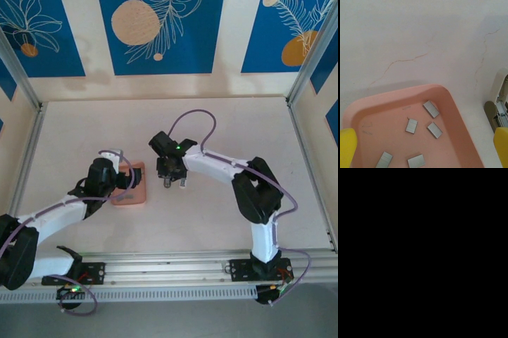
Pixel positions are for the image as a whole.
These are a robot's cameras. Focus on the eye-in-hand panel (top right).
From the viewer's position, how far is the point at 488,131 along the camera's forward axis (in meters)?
0.214

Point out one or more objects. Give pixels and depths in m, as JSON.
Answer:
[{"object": "pink tray", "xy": [416, 90], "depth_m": 0.184}]

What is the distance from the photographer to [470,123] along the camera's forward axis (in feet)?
0.703

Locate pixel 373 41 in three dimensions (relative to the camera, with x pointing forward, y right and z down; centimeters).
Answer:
(25.6, -9.4, -7.9)

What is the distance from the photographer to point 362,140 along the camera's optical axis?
17.2 centimetres

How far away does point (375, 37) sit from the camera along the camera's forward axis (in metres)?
0.261

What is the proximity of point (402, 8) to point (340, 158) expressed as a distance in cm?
33.2

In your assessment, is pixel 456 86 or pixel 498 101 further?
pixel 456 86

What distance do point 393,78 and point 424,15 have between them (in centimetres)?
19.0

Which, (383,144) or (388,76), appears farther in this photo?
(388,76)

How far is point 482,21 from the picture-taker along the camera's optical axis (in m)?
0.365

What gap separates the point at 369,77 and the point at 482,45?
0.252 metres

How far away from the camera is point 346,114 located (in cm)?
16.2

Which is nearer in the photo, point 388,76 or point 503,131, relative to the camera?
point 503,131

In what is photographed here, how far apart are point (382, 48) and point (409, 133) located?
0.157 meters

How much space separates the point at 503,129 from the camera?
0.279 feet

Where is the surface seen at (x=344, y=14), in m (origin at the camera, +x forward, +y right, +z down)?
(0.275, -0.161, -0.141)

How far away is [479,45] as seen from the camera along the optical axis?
31.2 cm
